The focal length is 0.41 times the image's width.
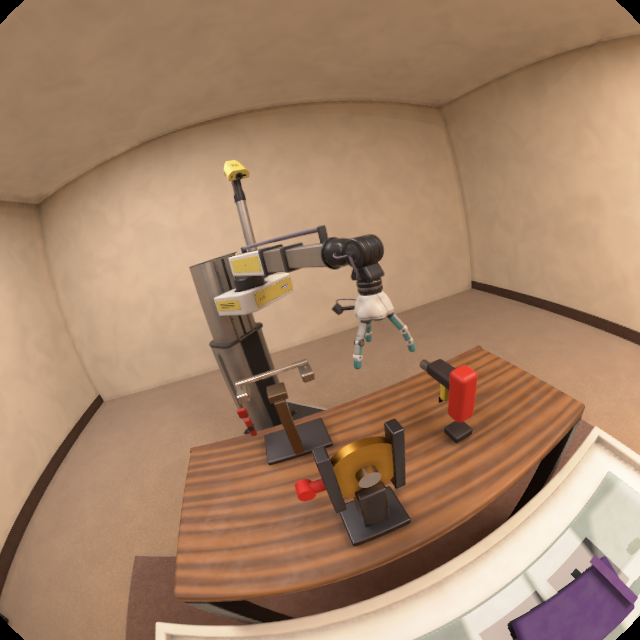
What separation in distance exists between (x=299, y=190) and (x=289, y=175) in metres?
0.218

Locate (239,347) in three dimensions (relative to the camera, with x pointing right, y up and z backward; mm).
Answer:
(-408, -139, -1283)

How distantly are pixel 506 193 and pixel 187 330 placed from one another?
4.382m

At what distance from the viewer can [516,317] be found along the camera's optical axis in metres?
2.532

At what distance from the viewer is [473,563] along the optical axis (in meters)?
0.388

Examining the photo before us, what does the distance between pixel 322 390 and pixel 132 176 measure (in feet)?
10.471

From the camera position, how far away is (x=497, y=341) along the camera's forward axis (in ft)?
7.285

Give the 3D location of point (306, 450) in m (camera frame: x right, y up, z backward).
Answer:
(-0.035, -0.337, -0.621)

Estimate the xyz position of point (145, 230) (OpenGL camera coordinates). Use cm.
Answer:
(-200.6, 102.9, -243.7)

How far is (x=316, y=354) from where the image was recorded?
2.946m

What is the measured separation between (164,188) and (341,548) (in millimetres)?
3315

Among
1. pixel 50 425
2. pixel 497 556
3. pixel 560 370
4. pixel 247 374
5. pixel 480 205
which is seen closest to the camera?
pixel 497 556

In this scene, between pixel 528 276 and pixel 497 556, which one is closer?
pixel 497 556

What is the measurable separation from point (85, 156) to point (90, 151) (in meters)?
0.111

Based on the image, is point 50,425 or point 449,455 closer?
point 449,455

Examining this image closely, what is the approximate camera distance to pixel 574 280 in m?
1.942

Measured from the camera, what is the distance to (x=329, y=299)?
324.2cm

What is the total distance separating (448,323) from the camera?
113.16 inches

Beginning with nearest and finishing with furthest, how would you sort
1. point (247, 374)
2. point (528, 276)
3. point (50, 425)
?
1. point (247, 374)
2. point (50, 425)
3. point (528, 276)

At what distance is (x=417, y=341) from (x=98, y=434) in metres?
3.784

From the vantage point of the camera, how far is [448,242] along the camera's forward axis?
346.1cm

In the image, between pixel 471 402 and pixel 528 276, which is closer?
pixel 471 402

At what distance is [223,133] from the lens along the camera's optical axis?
7.711 feet
